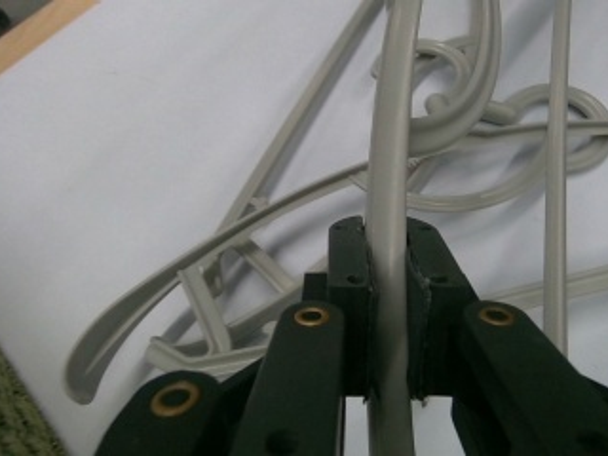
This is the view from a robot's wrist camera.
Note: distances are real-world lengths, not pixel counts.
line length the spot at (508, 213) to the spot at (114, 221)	239 millimetres
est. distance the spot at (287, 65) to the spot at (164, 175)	122 millimetres
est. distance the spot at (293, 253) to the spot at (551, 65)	203 millimetres
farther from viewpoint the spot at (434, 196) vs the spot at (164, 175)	the spot at (164, 175)
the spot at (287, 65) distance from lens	309 millimetres
